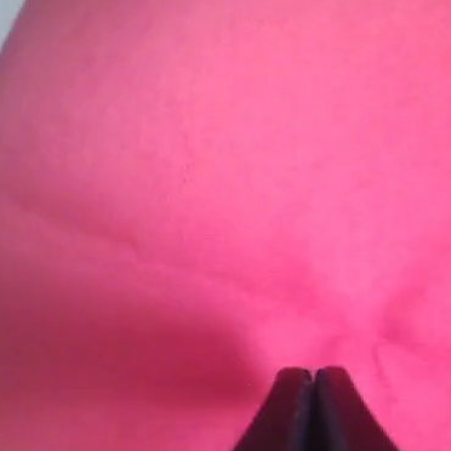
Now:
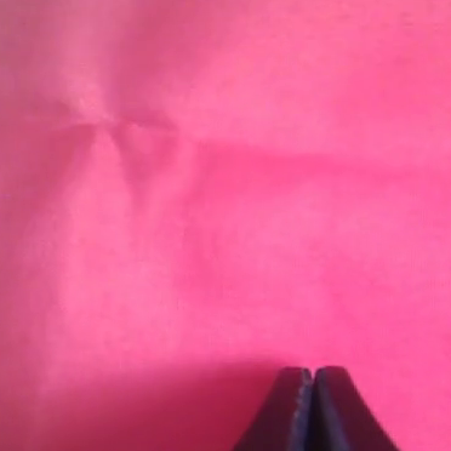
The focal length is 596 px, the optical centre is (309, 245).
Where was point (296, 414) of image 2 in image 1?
on the gripper
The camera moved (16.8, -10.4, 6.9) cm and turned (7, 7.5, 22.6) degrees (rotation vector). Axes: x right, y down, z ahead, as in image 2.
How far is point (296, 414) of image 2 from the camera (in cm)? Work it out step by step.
In image 1: it moves with the camera, so can't triangulate
Depth: about 9.5 cm
